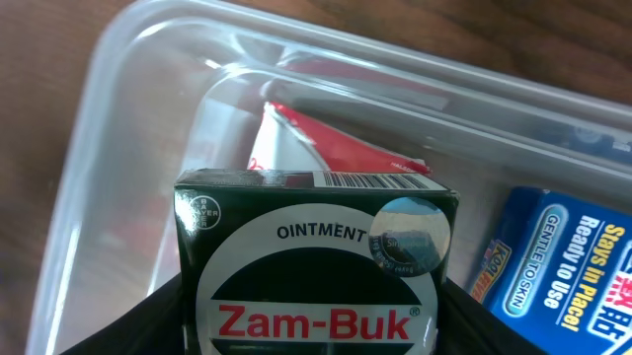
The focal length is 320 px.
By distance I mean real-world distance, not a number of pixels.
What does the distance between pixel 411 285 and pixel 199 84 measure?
146mm

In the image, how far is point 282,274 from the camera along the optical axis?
7.3cm

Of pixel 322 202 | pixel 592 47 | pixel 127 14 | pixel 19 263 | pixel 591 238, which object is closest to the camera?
pixel 322 202

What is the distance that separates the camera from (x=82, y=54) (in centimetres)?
18.0

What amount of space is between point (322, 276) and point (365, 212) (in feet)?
0.059

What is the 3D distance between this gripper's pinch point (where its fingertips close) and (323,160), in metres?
0.049

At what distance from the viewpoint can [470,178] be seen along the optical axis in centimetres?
14.9

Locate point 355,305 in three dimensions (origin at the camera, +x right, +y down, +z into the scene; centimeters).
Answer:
(1.0, 3.0, 7.4)

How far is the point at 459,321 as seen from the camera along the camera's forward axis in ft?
0.230

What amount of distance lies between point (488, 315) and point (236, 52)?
0.504 feet

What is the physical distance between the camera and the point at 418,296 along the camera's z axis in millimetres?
74

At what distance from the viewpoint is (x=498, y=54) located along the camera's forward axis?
0.473 ft

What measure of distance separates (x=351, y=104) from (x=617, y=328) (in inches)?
5.30

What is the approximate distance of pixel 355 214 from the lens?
7.0 centimetres

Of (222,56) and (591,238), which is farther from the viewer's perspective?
(222,56)

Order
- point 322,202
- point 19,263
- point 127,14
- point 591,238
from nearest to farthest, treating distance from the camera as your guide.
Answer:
point 322,202 → point 591,238 → point 127,14 → point 19,263

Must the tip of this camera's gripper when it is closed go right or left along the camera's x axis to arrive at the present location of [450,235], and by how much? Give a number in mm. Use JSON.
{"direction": "right", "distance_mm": 31}

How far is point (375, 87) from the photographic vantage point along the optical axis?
0.153m

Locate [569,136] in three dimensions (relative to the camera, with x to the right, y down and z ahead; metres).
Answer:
(0.114, -0.018, 0.141)

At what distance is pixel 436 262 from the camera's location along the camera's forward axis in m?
0.073

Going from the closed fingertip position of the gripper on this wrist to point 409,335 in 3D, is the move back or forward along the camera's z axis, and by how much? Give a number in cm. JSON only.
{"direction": "back", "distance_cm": 1.9}

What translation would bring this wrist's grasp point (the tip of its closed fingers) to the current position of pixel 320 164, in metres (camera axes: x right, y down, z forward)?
(0.003, -0.039, 0.027)

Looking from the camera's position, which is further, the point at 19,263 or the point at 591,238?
the point at 19,263

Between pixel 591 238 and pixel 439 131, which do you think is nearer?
pixel 591 238

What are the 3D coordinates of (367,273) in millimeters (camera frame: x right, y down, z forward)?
(12, 22, 73)

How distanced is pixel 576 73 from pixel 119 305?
26.4 cm

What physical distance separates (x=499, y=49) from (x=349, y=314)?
0.447ft
